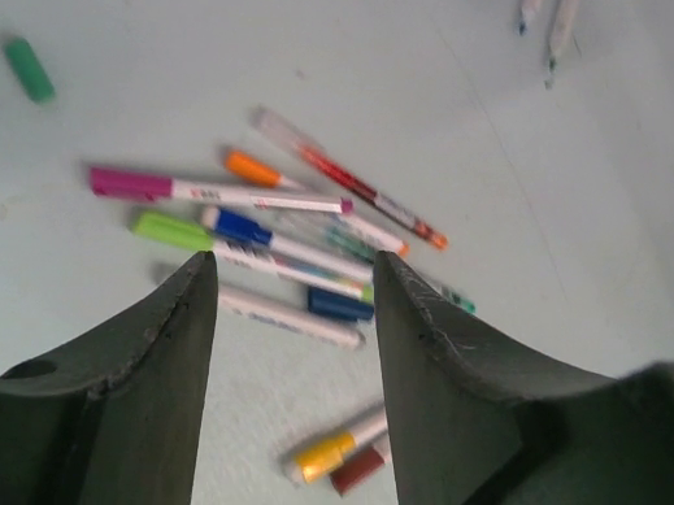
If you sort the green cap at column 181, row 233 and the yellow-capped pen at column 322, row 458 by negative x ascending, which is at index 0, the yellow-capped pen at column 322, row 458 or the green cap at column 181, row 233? The yellow-capped pen.
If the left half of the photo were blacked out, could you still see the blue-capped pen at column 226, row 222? No.
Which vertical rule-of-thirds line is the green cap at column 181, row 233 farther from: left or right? Right.
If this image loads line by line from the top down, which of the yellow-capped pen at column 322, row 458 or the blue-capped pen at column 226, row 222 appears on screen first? The blue-capped pen.
